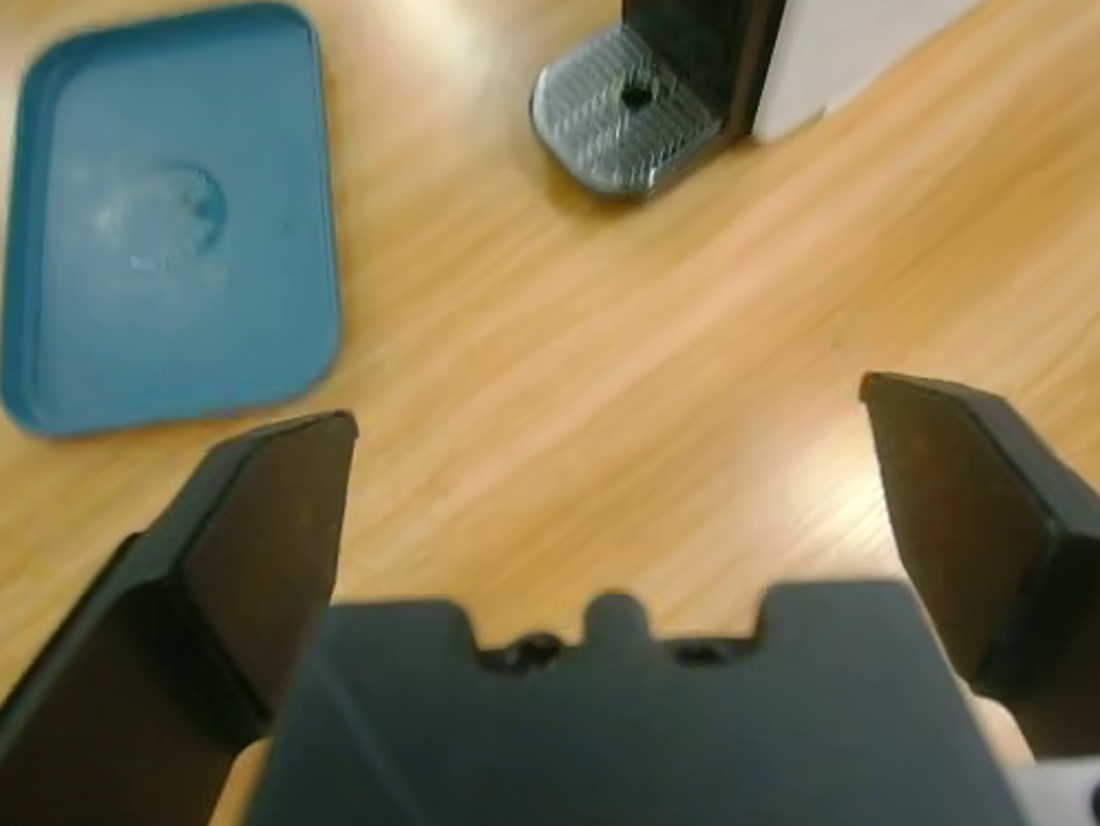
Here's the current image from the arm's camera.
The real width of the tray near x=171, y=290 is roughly 169 mm.
